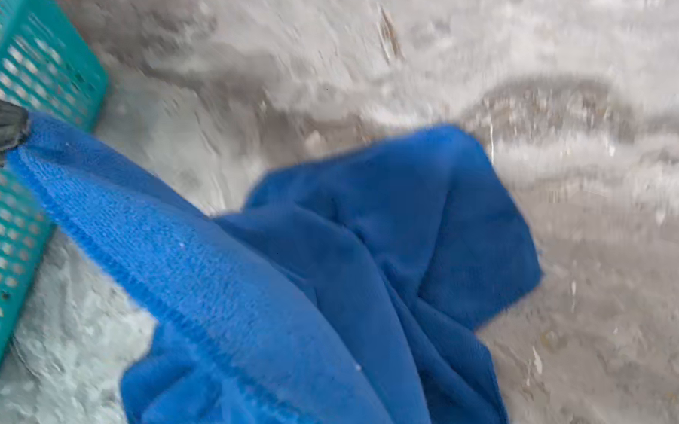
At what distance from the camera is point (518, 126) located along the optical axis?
12.13 inches

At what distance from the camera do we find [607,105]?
0.932 ft

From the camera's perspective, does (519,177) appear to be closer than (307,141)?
Yes

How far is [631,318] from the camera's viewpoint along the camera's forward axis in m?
0.236

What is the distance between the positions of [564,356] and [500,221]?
0.265 ft

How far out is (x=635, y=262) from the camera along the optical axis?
0.803 feet

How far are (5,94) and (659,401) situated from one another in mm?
476

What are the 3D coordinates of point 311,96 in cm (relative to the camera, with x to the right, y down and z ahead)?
(-1.8, -8.3, 40.2)

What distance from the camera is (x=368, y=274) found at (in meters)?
0.288

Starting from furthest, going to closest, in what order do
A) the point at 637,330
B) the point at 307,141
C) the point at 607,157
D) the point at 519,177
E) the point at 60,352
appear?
the point at 60,352 > the point at 307,141 > the point at 519,177 > the point at 607,157 > the point at 637,330

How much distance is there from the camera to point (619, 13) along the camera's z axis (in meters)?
0.302

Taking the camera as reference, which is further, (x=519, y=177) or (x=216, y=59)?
(x=216, y=59)

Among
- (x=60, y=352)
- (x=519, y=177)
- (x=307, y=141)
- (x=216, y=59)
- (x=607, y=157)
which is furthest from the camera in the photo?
(x=216, y=59)

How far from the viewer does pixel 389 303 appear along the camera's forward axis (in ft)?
0.904

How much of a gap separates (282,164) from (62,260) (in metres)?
0.205

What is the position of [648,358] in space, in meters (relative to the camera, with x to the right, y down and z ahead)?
(0.153, 0.068, 0.226)

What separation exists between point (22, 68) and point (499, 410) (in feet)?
1.378

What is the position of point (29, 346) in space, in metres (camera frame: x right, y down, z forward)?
(-0.231, 0.098, 0.438)

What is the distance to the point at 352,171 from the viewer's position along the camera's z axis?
341mm

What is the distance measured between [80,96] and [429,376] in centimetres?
39.4

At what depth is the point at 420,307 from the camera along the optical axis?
278 mm

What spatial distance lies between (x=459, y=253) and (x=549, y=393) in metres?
0.088

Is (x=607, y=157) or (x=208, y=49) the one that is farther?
(x=208, y=49)
